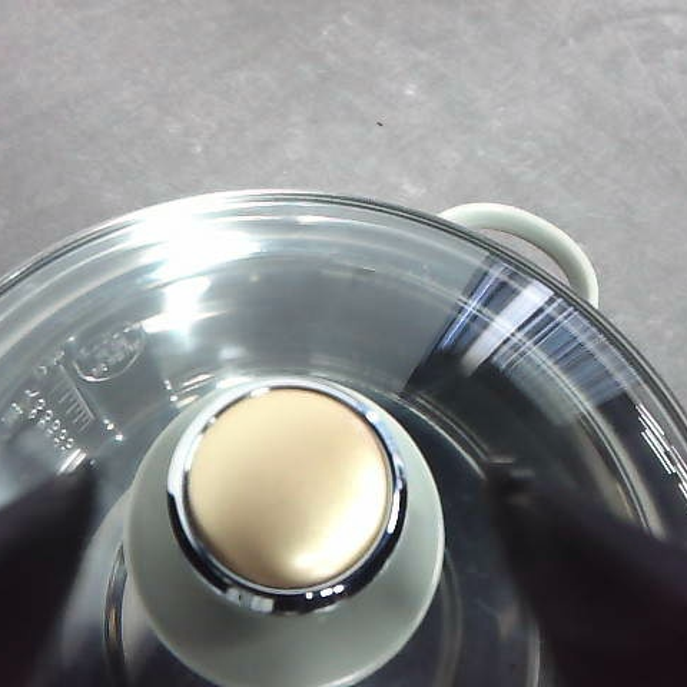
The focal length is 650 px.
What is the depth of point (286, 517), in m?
0.122
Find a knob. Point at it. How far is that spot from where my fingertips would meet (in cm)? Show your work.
Where the fingertips would meet: at (293, 475), depth ≈ 13.3 cm
Knob: at (288, 503), depth ≈ 12.4 cm
Forward = object depth − fingertip depth = 12.4 − 13.3 = -0.9 cm
Right of the fingertips ≈ -0.1 cm
Down from the fingertips ≈ 0.3 cm
Straight-line distance = √(forward² + right² + down²) = √((-0.9)² + (-0.1)² + 0.3²) = 1.0 cm
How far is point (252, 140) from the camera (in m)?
0.431
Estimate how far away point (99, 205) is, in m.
0.400
